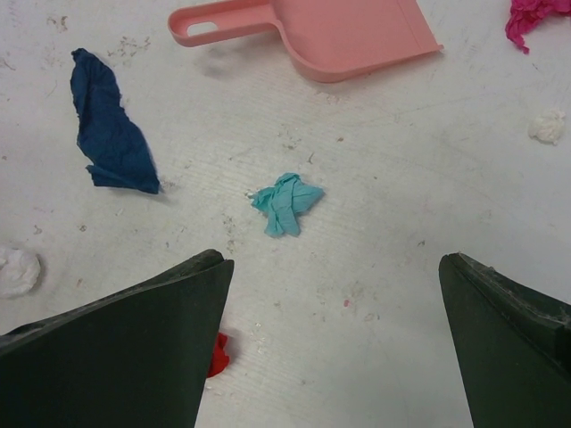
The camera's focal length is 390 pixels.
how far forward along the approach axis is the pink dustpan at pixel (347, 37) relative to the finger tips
247 mm
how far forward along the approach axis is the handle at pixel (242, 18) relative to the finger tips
231 mm
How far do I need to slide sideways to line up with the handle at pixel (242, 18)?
Left 74 mm
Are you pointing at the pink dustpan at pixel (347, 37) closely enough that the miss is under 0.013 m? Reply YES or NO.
NO
